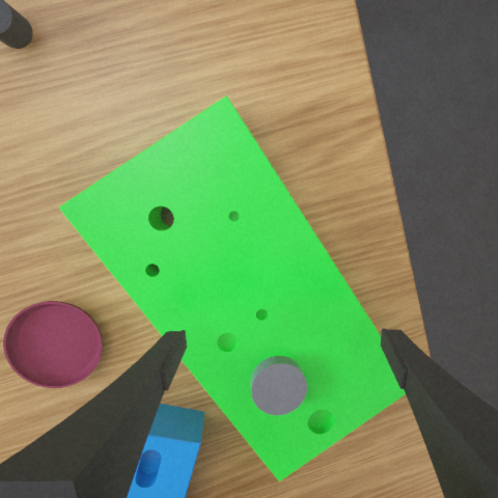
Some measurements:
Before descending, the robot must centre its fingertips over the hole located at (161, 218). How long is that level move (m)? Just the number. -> 0.08
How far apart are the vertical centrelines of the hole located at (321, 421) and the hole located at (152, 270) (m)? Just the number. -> 0.13
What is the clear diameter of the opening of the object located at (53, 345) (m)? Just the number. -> 0.05
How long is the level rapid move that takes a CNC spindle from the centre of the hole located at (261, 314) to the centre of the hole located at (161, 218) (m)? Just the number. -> 0.07
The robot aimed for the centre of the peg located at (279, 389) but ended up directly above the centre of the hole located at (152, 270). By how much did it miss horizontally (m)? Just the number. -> 0.09
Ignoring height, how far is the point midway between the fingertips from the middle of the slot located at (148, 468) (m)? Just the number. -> 0.11
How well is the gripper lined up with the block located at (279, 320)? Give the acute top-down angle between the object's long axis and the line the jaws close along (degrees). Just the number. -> 57
